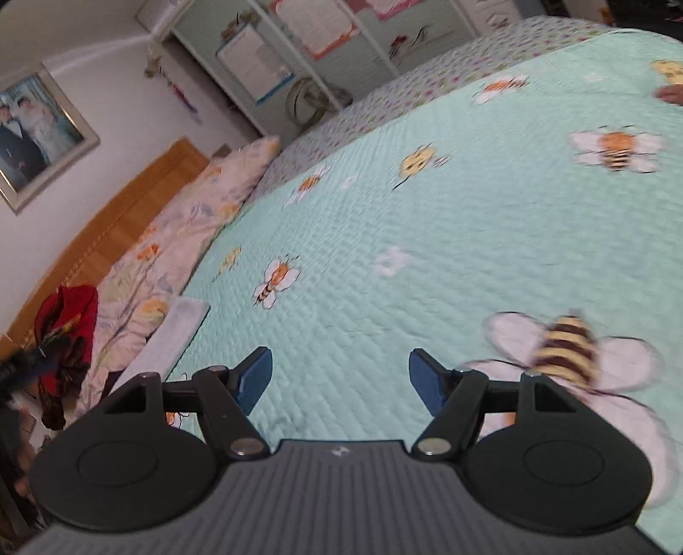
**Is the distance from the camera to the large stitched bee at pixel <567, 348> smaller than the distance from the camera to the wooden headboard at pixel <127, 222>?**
yes

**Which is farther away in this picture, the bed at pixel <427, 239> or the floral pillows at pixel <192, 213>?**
the floral pillows

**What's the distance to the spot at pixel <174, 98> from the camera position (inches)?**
76.2in

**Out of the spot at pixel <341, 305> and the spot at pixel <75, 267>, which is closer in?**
the spot at pixel <341, 305>

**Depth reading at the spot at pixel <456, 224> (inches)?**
14.3in

